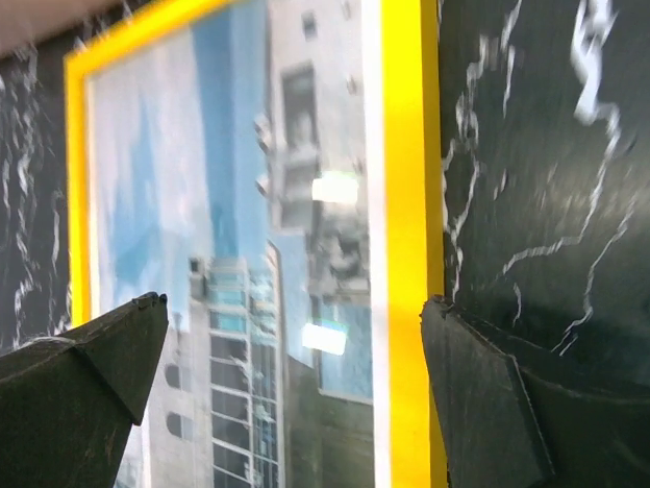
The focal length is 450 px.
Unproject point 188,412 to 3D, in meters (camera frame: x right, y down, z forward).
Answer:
(-0.095, 0.117, 0.309)

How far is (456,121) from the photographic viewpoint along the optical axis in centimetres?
20.8

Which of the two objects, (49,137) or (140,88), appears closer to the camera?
(140,88)

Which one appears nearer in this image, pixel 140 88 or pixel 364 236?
pixel 364 236

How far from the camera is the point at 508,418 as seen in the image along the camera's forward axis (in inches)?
3.32

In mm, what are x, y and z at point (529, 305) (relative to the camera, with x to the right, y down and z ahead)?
(86, 26, 190)

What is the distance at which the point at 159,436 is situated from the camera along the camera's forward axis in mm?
330

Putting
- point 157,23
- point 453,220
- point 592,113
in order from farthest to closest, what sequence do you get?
point 157,23, point 453,220, point 592,113

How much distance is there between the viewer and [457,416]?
11.2 cm

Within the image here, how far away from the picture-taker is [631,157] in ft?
0.554

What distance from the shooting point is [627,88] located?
0.170 m

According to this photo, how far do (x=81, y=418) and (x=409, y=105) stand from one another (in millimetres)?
178

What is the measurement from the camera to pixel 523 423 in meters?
0.078

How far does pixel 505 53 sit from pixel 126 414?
0.197 m

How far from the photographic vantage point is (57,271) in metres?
0.452

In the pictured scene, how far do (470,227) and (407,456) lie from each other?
0.109 m

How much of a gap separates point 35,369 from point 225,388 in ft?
0.713

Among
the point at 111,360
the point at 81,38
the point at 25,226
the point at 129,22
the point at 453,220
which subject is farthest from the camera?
the point at 25,226

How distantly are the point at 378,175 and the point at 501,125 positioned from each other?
58 millimetres

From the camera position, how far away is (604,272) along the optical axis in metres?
0.174

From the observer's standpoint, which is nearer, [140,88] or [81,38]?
[140,88]

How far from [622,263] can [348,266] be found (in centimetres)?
11.8

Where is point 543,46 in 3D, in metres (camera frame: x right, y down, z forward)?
(0.089, -0.081, 0.187)
